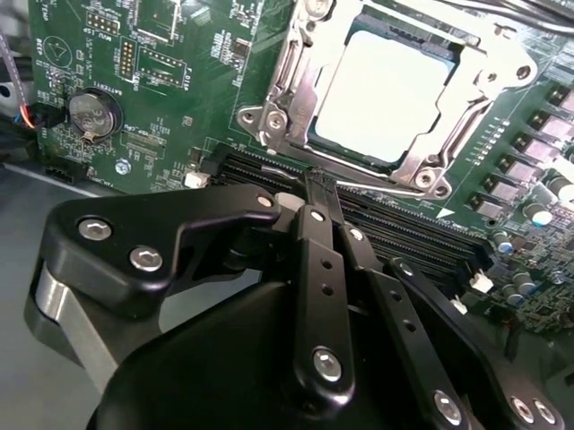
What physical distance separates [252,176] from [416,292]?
0.298ft

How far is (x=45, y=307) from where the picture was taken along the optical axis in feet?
0.243

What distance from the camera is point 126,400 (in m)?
0.052

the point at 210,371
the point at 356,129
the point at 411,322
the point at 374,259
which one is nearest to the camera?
the point at 210,371

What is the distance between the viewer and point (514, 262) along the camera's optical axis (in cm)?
18.2

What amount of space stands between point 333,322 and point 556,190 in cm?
13.5

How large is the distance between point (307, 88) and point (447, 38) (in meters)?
0.053

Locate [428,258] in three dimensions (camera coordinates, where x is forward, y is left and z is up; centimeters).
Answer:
(18.2, -7.3, -2.4)

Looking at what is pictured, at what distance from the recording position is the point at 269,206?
0.379ft

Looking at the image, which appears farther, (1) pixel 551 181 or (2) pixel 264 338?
(1) pixel 551 181

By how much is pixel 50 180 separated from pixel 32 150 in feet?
0.052

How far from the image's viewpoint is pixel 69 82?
6.14 inches

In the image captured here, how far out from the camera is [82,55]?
149 millimetres

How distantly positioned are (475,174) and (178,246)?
13.6 cm

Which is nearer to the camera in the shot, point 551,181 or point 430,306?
point 430,306

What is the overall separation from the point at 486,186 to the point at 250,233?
113 mm

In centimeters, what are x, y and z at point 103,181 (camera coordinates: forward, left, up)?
(18.3, 9.4, 1.6)

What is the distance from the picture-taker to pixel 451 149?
0.484 ft

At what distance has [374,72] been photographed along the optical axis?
0.432 feet

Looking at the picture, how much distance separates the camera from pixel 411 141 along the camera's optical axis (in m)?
0.146

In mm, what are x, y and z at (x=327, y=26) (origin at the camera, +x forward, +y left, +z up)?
(126, -15, 67)

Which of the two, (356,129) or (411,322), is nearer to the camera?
(411,322)

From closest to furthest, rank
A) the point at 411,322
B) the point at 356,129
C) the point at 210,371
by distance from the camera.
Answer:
the point at 210,371 → the point at 411,322 → the point at 356,129
